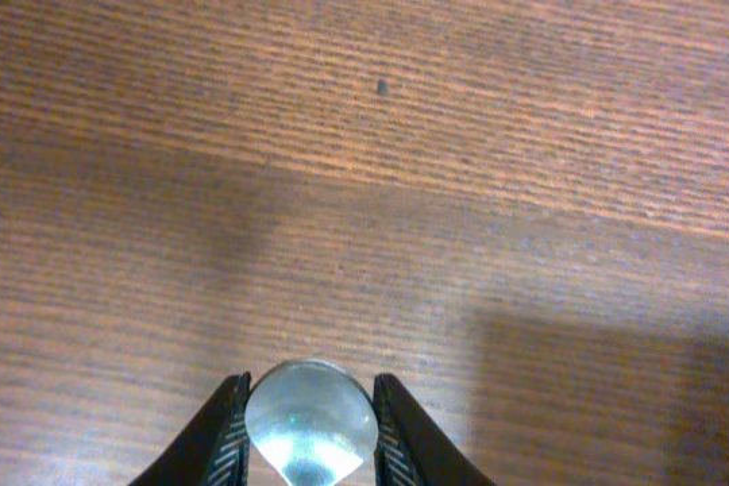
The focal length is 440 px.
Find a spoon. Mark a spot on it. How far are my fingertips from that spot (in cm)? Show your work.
Where the fingertips would meet: pixel (311, 398), depth ≈ 9.5 cm
Spoon: pixel (309, 413), depth ≈ 8.7 cm
Ahead = object depth - fingertip depth = 8.7 - 9.5 = -0.8 cm
Right of the fingertips ≈ 0.0 cm
Down from the fingertips ≈ 0.0 cm
Distance = √(ahead² + right² + down²) = √((-0.8)² + 0.0² + 0.0²) = 0.8 cm
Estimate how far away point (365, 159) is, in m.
0.129
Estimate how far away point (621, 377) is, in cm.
13.6
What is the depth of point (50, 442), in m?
0.143
